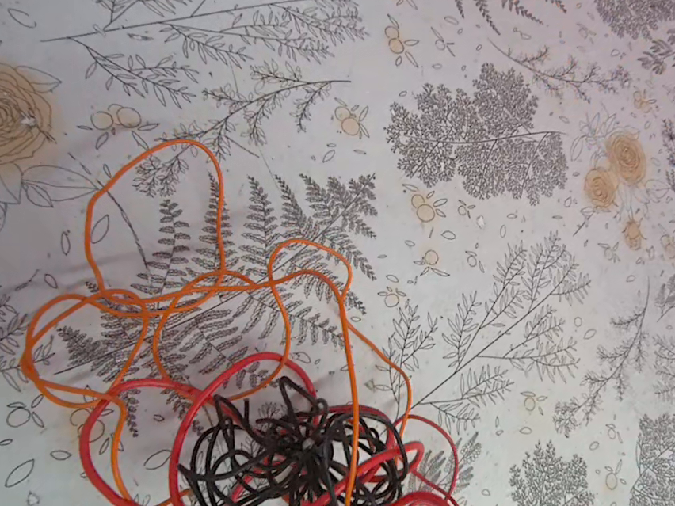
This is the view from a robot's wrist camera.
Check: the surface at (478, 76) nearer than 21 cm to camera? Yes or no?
No.

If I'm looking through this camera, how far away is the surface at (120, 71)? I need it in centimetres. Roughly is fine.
Depth: 26 cm.

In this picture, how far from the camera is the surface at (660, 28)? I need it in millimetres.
About 408 mm from the camera.

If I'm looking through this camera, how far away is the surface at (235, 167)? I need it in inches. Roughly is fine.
It's about 11 in away.

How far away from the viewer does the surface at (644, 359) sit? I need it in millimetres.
I'd say 323 mm.

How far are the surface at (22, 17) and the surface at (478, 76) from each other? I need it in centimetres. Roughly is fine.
It's about 23 cm.

